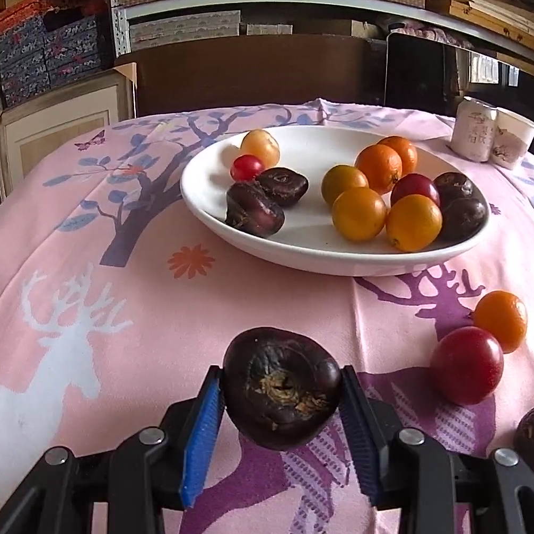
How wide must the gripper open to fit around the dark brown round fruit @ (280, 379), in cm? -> Maybe 4.2 cm.
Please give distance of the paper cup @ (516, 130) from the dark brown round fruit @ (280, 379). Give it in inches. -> Best guess: 19.0 in.
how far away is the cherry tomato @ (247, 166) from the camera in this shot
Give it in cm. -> Looks like 26.6 cm.
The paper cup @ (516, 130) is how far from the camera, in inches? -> It's 13.1 in away.
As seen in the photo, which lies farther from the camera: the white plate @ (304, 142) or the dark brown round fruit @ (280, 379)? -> The white plate is the farther one.
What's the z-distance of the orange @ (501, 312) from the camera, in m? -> The orange @ (501, 312) sits about 0.150 m away.
